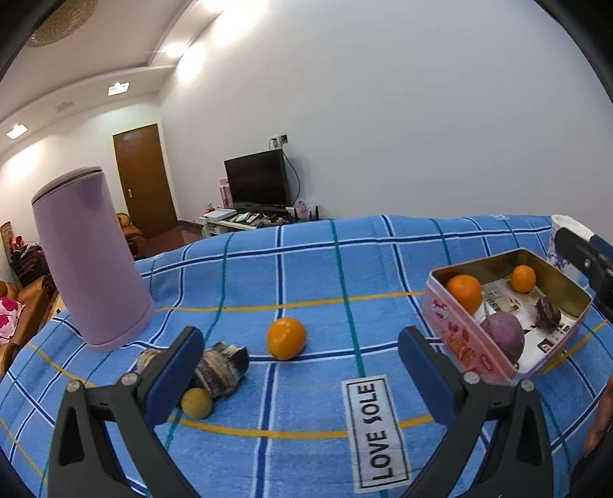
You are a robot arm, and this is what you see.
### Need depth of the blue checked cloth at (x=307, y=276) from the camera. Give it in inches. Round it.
12 inches

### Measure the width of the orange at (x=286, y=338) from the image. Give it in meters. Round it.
0.04 meters

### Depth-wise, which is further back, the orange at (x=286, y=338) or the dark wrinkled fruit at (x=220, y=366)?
the orange

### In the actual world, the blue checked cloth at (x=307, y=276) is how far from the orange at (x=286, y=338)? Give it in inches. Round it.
4 inches

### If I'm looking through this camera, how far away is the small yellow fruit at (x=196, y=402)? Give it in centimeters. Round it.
15 centimeters

